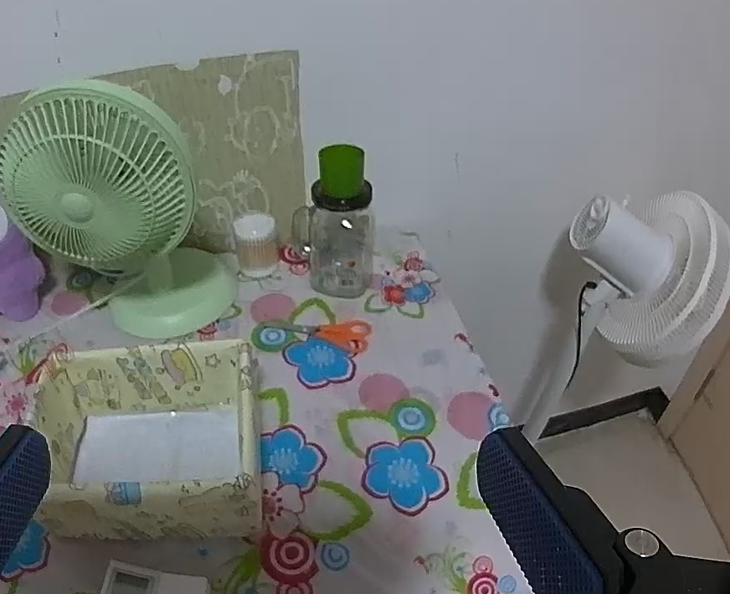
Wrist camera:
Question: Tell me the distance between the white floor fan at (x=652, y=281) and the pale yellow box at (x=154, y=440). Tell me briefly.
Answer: That's roughly 71.9 centimetres.

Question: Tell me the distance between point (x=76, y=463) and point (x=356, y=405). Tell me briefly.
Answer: That's roughly 29.2 centimetres.

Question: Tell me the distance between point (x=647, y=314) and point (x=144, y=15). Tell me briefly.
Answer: That's roughly 81.3 centimetres.

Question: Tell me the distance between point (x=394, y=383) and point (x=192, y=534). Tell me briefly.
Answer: That's roughly 26.6 centimetres.

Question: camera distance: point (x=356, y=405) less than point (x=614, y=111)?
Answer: Yes

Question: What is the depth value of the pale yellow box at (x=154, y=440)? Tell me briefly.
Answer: Roughly 46.4 centimetres from the viewpoint.

